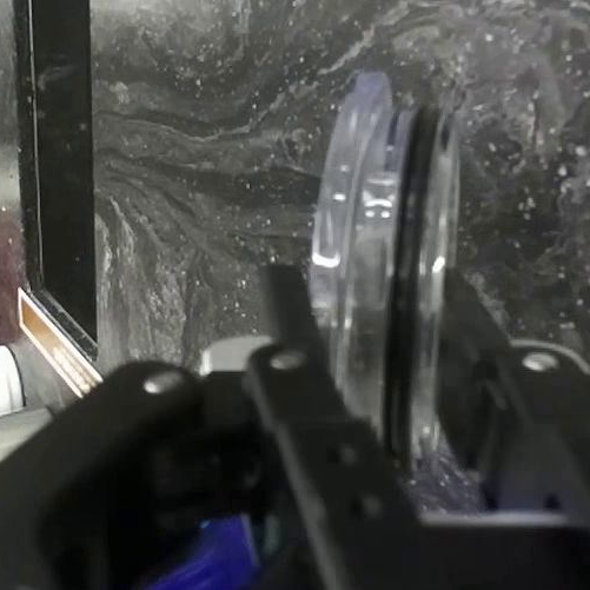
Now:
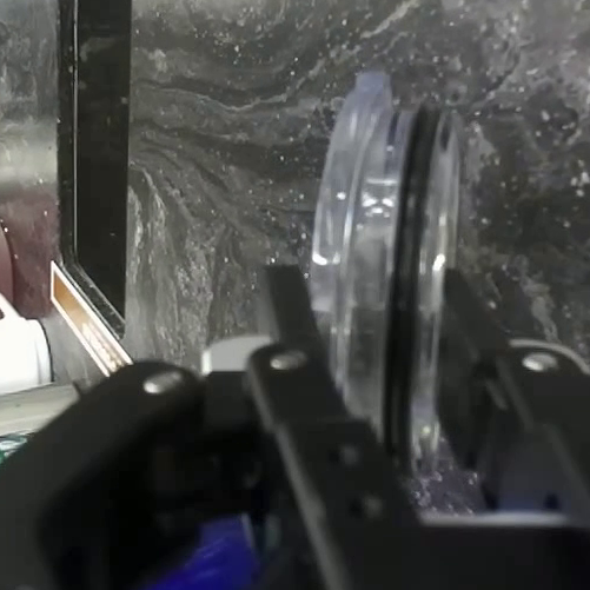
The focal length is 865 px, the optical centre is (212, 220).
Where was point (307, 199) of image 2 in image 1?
[275, 224]
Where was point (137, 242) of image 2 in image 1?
[106, 267]
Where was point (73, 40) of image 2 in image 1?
[30, 71]
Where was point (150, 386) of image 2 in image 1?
on the gripper
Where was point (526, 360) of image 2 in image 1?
on the gripper
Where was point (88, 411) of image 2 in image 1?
on the gripper
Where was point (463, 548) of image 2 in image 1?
on the gripper
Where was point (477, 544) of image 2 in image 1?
on the gripper
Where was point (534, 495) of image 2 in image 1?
on the gripper
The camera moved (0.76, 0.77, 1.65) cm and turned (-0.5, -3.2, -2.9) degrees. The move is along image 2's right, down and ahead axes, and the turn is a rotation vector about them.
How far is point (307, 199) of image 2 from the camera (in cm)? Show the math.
In image 1: (275, 224)
Lens distortion: small
Corrected for the turn = (275, 224) rotated by (0.5, 3.2, 2.9) degrees = (324, 221)
Parallax in y = 221 - 199 = 22 px
Pixels from centre = 221 - 220 = 1 px
Depth = (focal length * move down - pixels from centre * move ahead) / parallax = (865 * 0.77 - 1 * 1.65) / 22 = (666.05 - 1.65) / 22 = 664.4 / 22 = 30.2 cm
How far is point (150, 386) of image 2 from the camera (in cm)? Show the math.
In image 1: it moves with the camera, so can't triangulate
Depth: about 11.8 cm
